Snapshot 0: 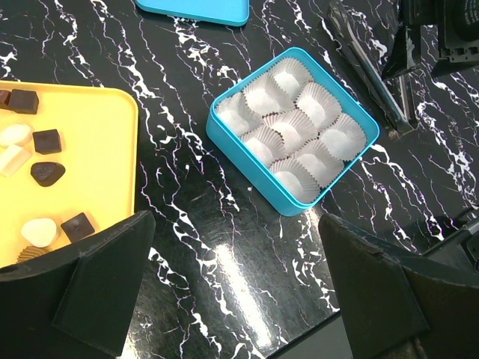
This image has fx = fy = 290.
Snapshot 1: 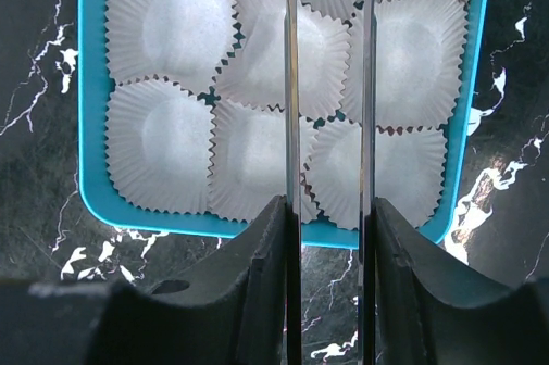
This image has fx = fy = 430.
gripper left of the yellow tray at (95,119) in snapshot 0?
no

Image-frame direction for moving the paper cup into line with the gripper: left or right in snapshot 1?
right

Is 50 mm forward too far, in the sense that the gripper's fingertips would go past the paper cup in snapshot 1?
no

